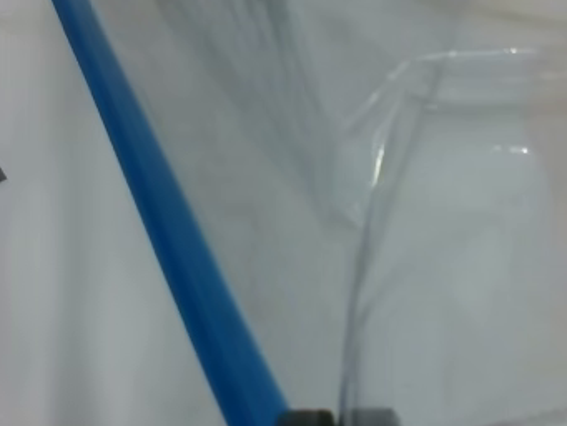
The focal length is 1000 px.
The spot at (x=45, y=388) closer than 130 centimetres to the lens? True or false?

true

The spot at (x=549, y=263) closer than 50 centimetres to the lens? True or false?

true

The spot at (x=353, y=263) closer than 50 centimetres to the lens? True or false?

true

The spot at (x=290, y=4) closer than 100 centimetres to the lens? True or false?

true

The spot at (x=433, y=363) closer than 26 centimetres to the lens? True or false?

false

The spot at (x=125, y=373) closer than 30 centimetres to the lens? True or false?

false

